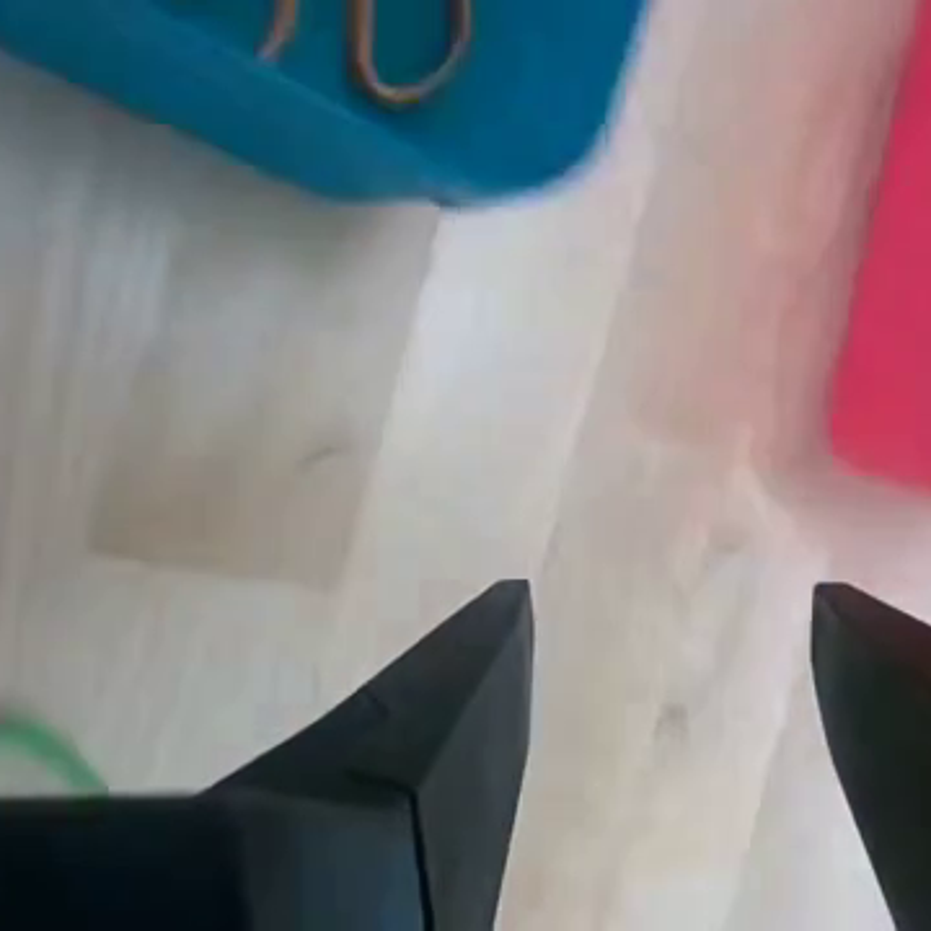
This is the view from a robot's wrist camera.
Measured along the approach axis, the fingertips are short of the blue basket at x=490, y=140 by 2.5 inches.
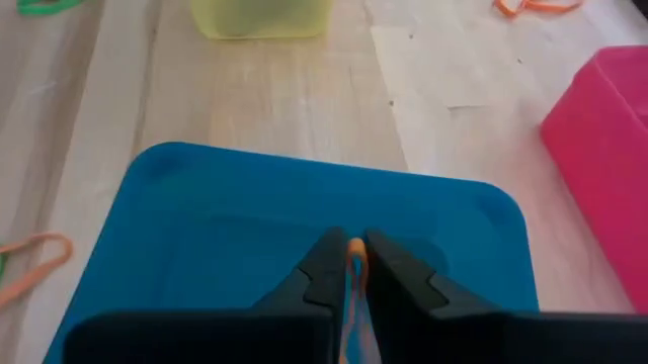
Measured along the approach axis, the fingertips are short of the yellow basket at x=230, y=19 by 7.9 inches.
